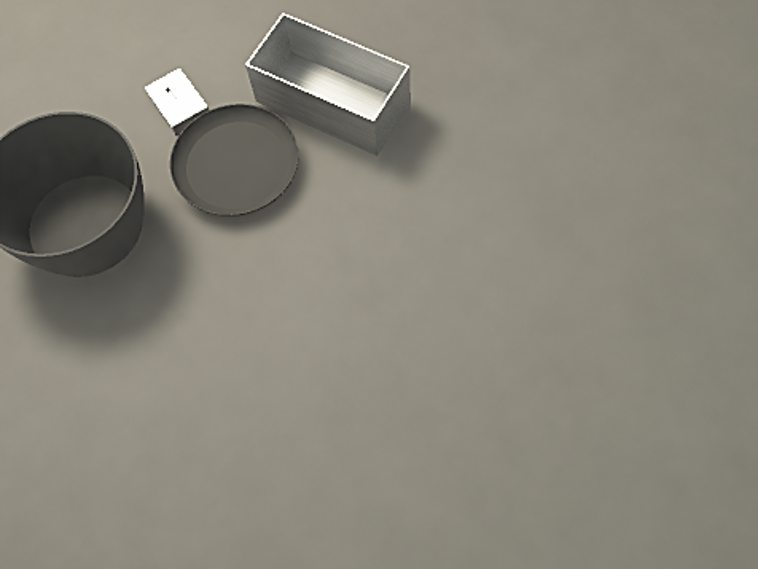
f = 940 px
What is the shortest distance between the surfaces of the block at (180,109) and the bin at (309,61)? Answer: 5.5 cm
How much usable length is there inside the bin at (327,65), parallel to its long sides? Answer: 16.2 cm
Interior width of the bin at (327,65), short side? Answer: 7.8 cm
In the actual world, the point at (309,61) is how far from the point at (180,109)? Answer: 16.7 cm
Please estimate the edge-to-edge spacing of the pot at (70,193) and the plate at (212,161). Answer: 3.6 cm
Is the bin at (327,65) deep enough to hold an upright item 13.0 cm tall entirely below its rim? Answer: no
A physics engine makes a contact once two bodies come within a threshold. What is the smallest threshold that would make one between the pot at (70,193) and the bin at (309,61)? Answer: 16.0 cm
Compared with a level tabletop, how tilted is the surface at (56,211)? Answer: 0 degrees
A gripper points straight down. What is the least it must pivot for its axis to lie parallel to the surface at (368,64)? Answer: 0 degrees
